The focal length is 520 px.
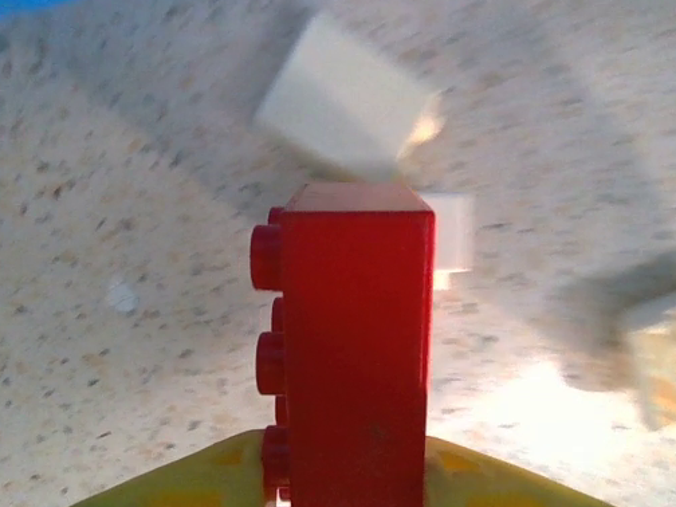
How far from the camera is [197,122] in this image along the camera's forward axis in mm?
143

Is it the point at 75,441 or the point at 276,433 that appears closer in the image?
the point at 276,433

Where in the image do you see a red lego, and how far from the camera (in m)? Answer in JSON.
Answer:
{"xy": [357, 357], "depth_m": 0.067}

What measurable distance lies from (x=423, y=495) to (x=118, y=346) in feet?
0.324

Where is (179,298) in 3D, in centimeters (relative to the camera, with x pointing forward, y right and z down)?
(14.4, -4.4, 1.3)

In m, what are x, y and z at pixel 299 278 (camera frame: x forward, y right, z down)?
(0.065, -0.005, 0.003)

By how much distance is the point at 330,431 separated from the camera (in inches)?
2.73

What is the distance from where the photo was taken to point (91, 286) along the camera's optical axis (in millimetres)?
139

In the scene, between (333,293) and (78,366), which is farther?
(78,366)

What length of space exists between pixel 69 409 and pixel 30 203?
56 mm

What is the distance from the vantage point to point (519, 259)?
161mm

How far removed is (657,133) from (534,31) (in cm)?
5.3

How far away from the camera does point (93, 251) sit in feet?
0.456

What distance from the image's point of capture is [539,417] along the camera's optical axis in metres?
0.165

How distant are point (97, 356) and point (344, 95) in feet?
0.313

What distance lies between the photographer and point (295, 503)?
72 millimetres

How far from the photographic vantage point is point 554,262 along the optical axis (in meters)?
0.164

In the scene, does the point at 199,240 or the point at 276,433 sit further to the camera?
the point at 199,240
